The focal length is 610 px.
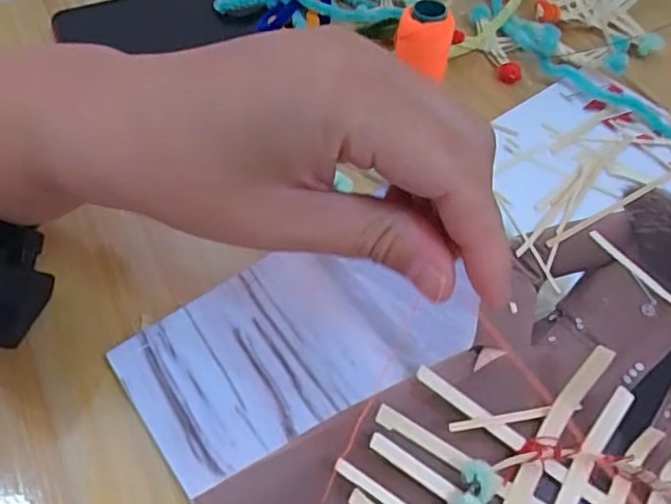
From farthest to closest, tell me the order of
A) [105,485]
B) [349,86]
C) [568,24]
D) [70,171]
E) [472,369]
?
[568,24] → [472,369] → [105,485] → [70,171] → [349,86]

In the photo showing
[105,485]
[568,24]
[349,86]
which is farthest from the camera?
[568,24]

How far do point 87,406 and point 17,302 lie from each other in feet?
0.187

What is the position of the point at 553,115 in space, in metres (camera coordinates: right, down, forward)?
(0.126, -0.080, 0.356)

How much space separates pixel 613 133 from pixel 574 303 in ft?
0.393

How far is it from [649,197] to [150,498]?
0.275 meters

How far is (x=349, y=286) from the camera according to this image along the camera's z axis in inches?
11.29

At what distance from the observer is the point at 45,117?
0.576ft

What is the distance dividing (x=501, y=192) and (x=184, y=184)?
0.658 feet

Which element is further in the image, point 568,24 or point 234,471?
point 568,24

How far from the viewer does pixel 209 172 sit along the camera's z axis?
0.162 meters

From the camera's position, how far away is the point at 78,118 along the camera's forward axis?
0.171m

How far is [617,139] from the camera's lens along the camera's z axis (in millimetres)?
348

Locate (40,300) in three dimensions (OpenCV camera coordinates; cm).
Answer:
(-11.0, 1.8, 22.8)

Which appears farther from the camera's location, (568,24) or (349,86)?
(568,24)

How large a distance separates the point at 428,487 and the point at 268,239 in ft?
0.384

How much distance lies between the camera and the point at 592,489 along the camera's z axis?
242mm

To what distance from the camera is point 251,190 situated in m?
0.164

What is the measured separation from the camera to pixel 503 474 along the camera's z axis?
0.242 metres

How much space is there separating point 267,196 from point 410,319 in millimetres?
134

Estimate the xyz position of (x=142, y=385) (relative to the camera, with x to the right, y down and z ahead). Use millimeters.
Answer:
(-78, 53, 251)

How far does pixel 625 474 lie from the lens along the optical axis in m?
0.245

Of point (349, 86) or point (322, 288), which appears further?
point (322, 288)
